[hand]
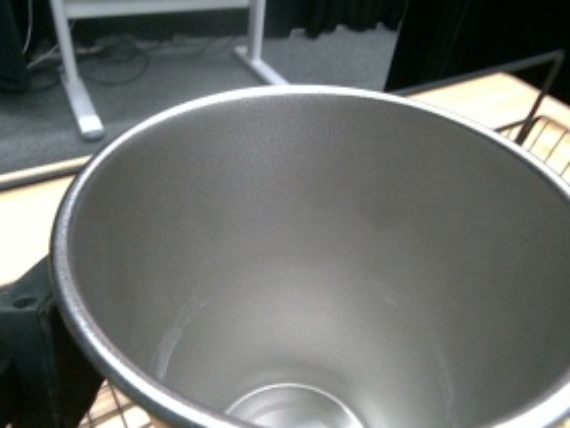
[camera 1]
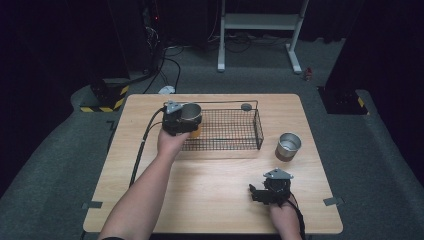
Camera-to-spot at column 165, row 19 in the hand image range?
about 1.889 m
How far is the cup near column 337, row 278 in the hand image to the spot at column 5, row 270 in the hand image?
about 0.212 m
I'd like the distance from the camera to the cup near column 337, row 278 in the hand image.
about 0.117 m
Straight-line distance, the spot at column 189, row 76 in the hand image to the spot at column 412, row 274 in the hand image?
about 1.756 m
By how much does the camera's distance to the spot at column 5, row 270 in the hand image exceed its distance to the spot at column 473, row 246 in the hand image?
about 0.151 m
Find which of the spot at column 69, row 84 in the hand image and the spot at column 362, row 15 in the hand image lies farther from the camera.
the spot at column 362, row 15 in the hand image
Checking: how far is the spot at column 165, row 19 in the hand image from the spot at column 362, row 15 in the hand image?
about 1.007 m
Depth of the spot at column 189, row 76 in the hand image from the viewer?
about 1.720 m
